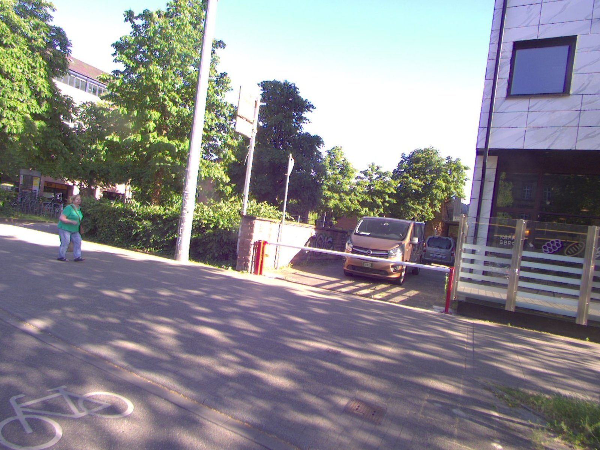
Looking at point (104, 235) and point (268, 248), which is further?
point (104, 235)

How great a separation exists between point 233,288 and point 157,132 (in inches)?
342

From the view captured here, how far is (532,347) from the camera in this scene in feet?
20.3

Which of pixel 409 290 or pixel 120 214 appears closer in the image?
pixel 409 290

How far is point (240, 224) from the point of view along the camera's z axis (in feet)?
38.6

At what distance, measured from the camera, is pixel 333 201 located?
33316 mm

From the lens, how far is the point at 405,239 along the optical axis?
37.3 ft

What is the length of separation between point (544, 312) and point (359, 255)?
13.0 ft

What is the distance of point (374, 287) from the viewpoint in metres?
10.7

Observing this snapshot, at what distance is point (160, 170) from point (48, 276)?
7.97 m

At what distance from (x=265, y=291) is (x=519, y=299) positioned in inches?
215

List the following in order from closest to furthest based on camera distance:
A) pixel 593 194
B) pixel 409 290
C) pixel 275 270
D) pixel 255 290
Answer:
pixel 255 290 → pixel 409 290 → pixel 275 270 → pixel 593 194

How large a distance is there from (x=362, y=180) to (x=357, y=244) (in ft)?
86.9

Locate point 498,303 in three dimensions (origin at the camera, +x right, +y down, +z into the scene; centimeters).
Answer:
(414, 158, 789)

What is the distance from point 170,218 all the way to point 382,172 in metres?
26.6

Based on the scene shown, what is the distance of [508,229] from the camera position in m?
18.8

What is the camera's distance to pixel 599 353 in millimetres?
6379

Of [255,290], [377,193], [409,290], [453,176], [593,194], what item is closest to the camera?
[255,290]

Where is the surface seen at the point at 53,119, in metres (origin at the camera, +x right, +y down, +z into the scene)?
(-13.70, -5.66, 20.13)

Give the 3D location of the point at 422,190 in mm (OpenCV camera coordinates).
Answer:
(11282, -3060, 34743)

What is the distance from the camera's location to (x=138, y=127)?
12639 millimetres

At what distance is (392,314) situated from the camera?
24.5 ft
